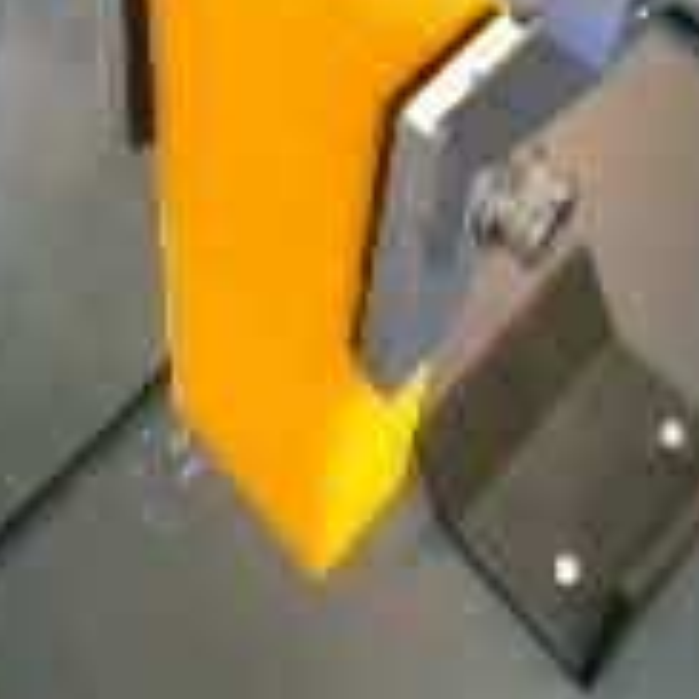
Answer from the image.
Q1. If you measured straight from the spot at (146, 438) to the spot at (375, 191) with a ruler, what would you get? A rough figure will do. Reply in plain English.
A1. Straight-line distance, the spot at (146, 438) to the spot at (375, 191): 14 inches.

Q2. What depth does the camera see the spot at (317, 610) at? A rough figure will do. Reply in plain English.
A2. From the viewpoint of this photo, the spot at (317, 610) is 16 inches away.

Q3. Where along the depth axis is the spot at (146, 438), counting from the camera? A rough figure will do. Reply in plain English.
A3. In camera coordinates, the spot at (146, 438) has a depth of 18 inches.

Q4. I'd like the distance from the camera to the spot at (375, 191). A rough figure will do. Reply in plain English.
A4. The camera's distance to the spot at (375, 191) comes out to 5 inches.

